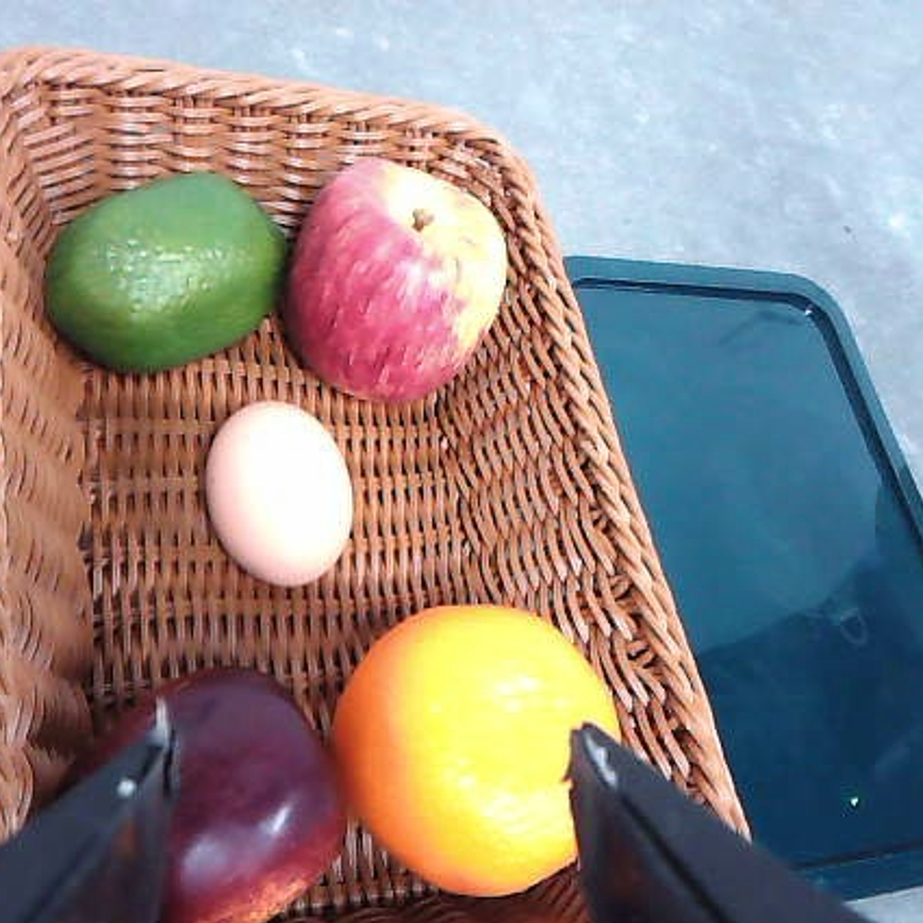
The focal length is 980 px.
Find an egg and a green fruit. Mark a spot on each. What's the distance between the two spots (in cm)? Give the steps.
Egg: pixel (279, 494), depth ≈ 28.9 cm
Green fruit: pixel (163, 272), depth ≈ 29.3 cm
Difference across the image ≈ 7.4 cm
Depth difference = 29.3 - 28.9 = 0.4 cm
Straight-line distance = √(difference across the image² + depth difference²) = √(7.4² + 0.4²) = 7.4 cm
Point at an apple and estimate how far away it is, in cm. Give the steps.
Position in the image: (400, 261)
Opposite edges: (340, 387), (443, 181)
Size in the image = √((443 - 340)² + (387 - 181)²) = 230 px
True size ≈ 7.6 cm
Distance from the camera = focal length × true size / size in the image = 980 × 7.6 / 230 = 32.4 cm
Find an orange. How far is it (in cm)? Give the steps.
Position in the image: (457, 711)
Opposite edges: (421, 873), (518, 610)
Size in the image = √((518 - 421)² + (873 - 610)²) = 280 px
True size ≈ 7.4 cm
Distance from the camera = focal length × true size / size in the image = 980 × 7.4 / 280 = 25.9 cm
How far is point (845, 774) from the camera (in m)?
0.366
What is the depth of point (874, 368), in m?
0.483
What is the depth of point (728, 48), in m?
0.575
